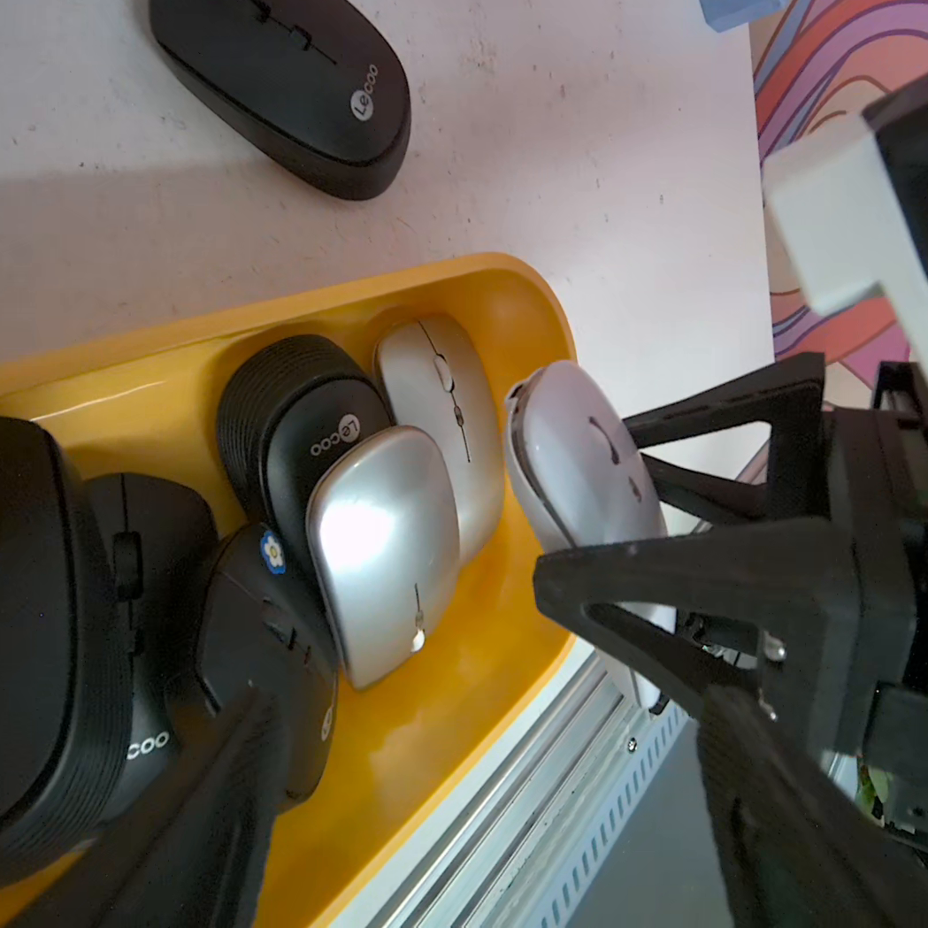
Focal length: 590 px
Q1. Which direction, left or right, do you sweep the black mouse at (x=269, y=45) to get it closer to the gripper, as the camera sees it?
A1. right

Q2. Would a block dropped immediately to the image-left of the black mouse at (x=269, y=45) crowd the space between the black mouse at (x=269, y=45) and the white mouse at (x=428, y=365)?
A2. no

Q3. In top-left-origin pixel coordinates, would checking whether the y of the black mouse at (x=269, y=45) exceeds the y of the white mouse at (x=428, y=365) return true?
A3. no

